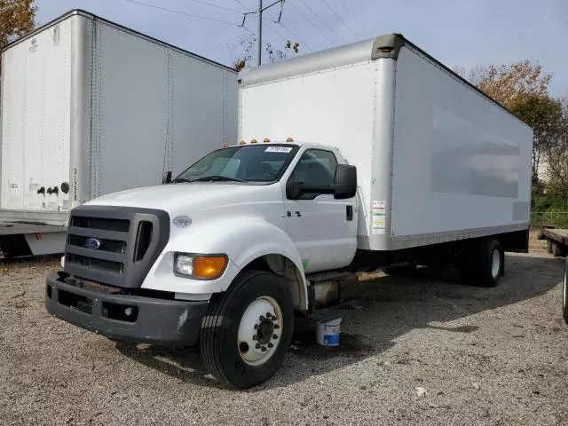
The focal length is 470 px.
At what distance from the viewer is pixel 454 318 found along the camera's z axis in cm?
643

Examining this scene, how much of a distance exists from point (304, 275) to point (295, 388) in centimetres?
111

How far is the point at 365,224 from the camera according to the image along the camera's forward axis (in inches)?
210

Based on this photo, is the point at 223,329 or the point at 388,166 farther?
the point at 388,166

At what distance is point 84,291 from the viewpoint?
12.1 ft

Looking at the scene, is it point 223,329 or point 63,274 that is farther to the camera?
point 63,274

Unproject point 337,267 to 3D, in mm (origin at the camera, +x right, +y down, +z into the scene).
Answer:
(598, 608, 5285)

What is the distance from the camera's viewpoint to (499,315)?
661 centimetres

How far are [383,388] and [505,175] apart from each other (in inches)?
268

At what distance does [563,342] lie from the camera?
17.5ft

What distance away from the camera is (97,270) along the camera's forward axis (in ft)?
12.4

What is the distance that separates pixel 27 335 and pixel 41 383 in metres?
1.48

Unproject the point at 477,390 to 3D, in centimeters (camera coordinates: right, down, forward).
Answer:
(159, 145, 389)

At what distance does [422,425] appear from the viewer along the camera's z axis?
326 centimetres

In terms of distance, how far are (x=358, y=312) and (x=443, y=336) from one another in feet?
4.56

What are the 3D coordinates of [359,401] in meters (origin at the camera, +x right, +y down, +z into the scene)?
(0.58, 1.44, 3.62)

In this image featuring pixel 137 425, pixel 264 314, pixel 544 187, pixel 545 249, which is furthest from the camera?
pixel 544 187

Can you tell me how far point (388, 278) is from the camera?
9.88 metres

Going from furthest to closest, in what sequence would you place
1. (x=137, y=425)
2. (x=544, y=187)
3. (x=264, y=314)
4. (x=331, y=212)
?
(x=544, y=187)
(x=331, y=212)
(x=264, y=314)
(x=137, y=425)

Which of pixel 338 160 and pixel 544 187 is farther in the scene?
pixel 544 187

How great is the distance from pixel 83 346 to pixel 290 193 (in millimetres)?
2555

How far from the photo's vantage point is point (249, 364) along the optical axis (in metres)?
3.80

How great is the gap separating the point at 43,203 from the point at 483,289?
7.84 m
